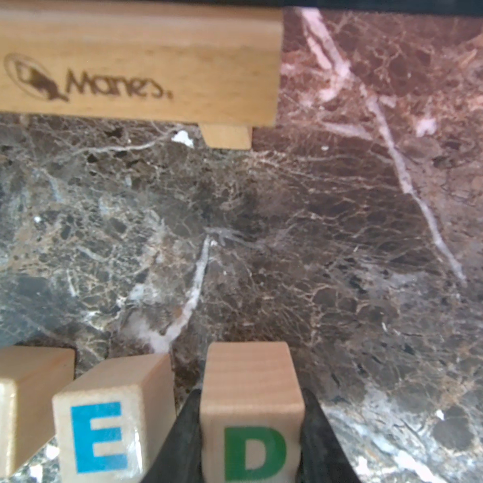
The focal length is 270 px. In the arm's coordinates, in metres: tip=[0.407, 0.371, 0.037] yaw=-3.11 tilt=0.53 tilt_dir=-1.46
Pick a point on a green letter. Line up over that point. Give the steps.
Green letter: at (240, 435)
Going straight down, the gripper lands at: (250, 402)
Error right in the image ~ -0.002 m
Error up in the image ~ 0.000 m
Image right, in the arm's axes = (cos(yaw), sin(yaw)) = (cos(-3.11), sin(-3.11)) = (-1.000, -0.032)
Image up, in the arm's axes = (-sin(yaw), cos(yaw)) = (0.032, -1.000)
Move = error right * image right + error up * image up = -0.002 * (-1.000, -0.032) + 0.000 * (0.032, -1.000) = (0.002, 0.000) m
New position = tip + move = (0.407, 0.371) + (0.002, 0.000) = (0.409, 0.371) m
Distance to move = sqrt(0.002**2 + 0.000**2) = 0.002 m
Already lined up (within 0.02 m)? 0.002 < 0.02, so yes
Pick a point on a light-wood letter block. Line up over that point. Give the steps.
Light-wood letter block: at (250, 413)
Going straight down, the gripper lands at: (250, 402)
Error right in the image ~ 0.001 m
Error up in the image ~ 0.006 m, after correcting for the viewing angle (in raw pixels, the point is below the landing spot)
Image right, in the arm's axes = (cos(yaw), sin(yaw)) = (cos(-3.11), sin(-3.11)) = (-1.000, -0.032)
Image up, in the arm's axes = (-sin(yaw), cos(yaw)) = (0.032, -1.000)
Move = error right * image right + error up * image up = 0.001 * (-1.000, -0.032) + 0.006 * (0.032, -1.000) = (-0.001, -0.006) m
New position = tip + move = (0.407, 0.371) + (-0.001, -0.006) = (0.406, 0.365) m
Distance to move = sqrt((-0.001)**2 + (-0.006)**2) = 0.006 m
Already lined up (within 0.02 m)? 0.006 < 0.02, so yes
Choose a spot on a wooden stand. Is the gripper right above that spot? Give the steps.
Wooden stand: at (73, 57)
Going straight down, the gripper lands at: (250, 402)
Error right in the image ~ -0.035 m
Error up in the image ~ 0.085 m
Image right, in the arm's axes = (cos(yaw), sin(yaw)) = (cos(-3.11), sin(-3.11)) = (-1.000, -0.032)
Image up, in the arm's axes = (-sin(yaw), cos(yaw)) = (0.032, -1.000)
Move = error right * image right + error up * image up = -0.035 * (-1.000, -0.032) + 0.085 * (0.032, -1.000) = (0.038, -0.084) m
New position = tip + move = (0.407, 0.371) + (0.038, -0.084) = (0.445, 0.287) m
Distance to move = sqrt(0.038**2 + (-0.084)**2) = 0.092 m
Lined up (within 0.02 m)? 0.092 >= 0.02, so no
